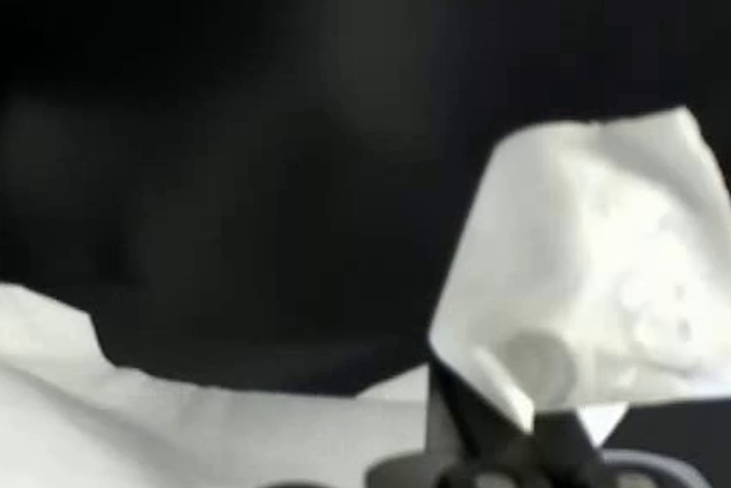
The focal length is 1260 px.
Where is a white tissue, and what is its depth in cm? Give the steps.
Pixel: (594, 305)
Opposite edges: (565, 124), (603, 419)
Apparent size = √((603 - 565)² + (419 - 124)²) = 297 px
True size ≈ 3.7 cm
Depth = focal length × true size / apparent size = 1260 × 3.7 / 297 = 15.7 cm
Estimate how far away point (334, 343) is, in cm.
22.7
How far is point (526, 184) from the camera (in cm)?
15.9
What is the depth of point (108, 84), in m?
0.237
